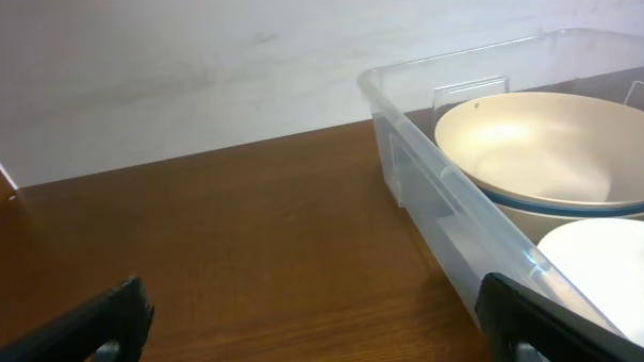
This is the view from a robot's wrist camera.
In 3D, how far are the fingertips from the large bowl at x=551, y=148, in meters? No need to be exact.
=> 0.39
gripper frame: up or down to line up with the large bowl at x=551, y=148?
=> down
